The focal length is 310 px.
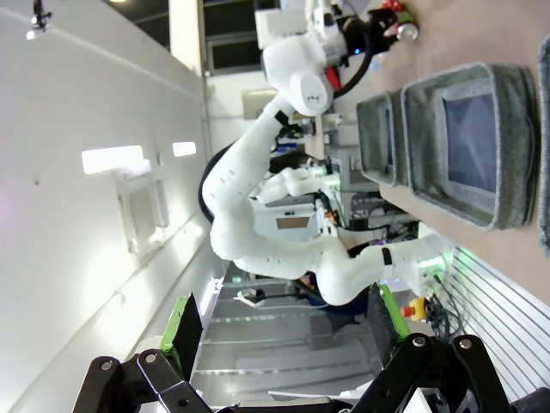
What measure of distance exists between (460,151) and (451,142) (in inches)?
1.34

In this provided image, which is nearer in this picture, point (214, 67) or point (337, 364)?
point (337, 364)

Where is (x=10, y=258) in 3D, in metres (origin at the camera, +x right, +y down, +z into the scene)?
(-1.394, 0.239, 1.252)

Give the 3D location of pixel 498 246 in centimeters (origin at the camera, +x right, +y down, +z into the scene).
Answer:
(36.2, 5.3, 41.2)

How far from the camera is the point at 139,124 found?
2868mm

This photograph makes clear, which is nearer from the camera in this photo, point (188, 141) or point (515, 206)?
point (515, 206)

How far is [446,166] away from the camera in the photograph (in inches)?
21.85

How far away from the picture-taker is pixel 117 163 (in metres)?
2.460

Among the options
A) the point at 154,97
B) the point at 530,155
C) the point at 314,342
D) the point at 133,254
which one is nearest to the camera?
the point at 530,155

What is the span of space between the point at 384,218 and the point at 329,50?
6.663 ft

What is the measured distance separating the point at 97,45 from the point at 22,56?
901 mm

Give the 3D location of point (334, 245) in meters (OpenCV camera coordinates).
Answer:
(0.173, 0.089, 0.863)

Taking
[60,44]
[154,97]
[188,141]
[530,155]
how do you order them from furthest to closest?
[188,141] > [154,97] > [60,44] > [530,155]

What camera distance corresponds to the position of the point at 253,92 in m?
5.130

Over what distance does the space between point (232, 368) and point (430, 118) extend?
3511 mm

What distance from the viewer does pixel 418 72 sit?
61.3 centimetres

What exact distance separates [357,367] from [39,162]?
3.639 m

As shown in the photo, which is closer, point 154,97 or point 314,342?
point 154,97

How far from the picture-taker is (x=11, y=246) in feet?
4.165

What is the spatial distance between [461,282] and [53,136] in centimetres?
226.1

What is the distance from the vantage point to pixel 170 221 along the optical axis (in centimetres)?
346.5

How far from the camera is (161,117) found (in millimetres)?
3380

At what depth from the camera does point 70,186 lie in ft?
6.022
